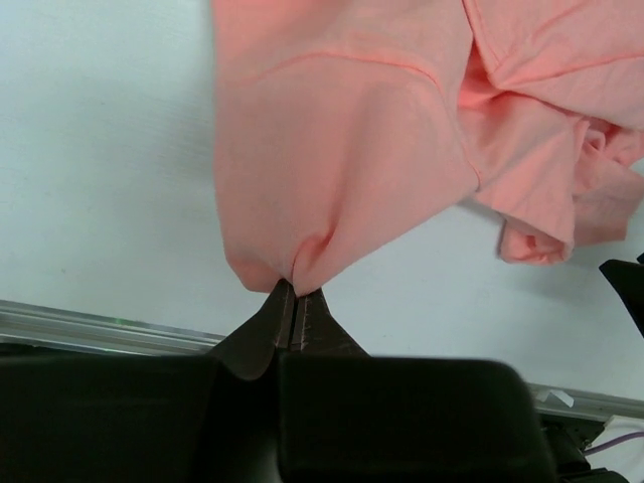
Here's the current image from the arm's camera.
Calculate the distance from the spot at pixel (118, 263) to the shirt @ (341, 152). [m]
0.235 m.
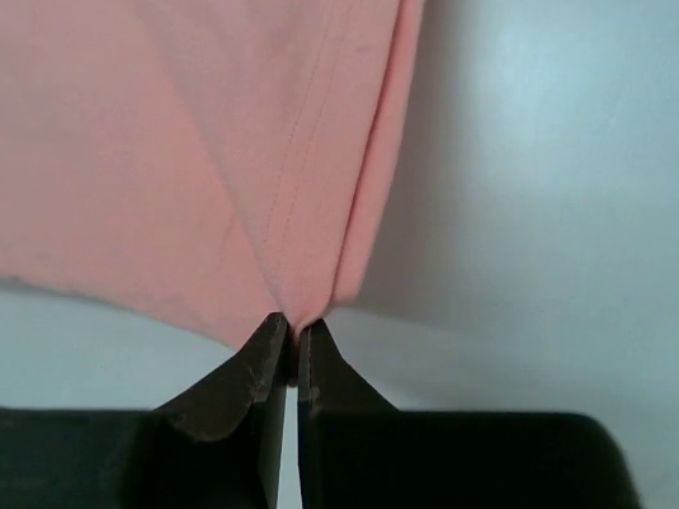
Calculate the distance from the cloth @ (164, 127) to the spot at pixel (496, 324). [m]
0.220 m.
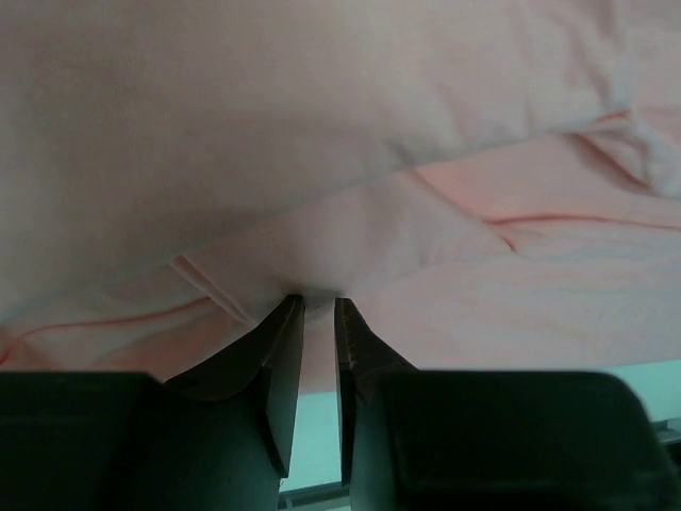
Calculate the distance from the shirt @ (479, 267) to the spot at pixel (669, 363). [m]
0.241 m.
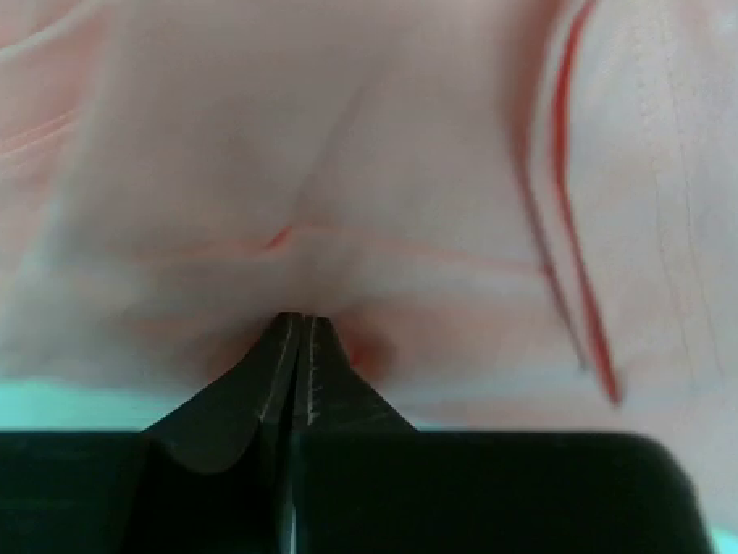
Calculate the distance from the spot at pixel (609, 136) to the salmon-pink t-shirt @ (354, 107). [m]
0.052 m.
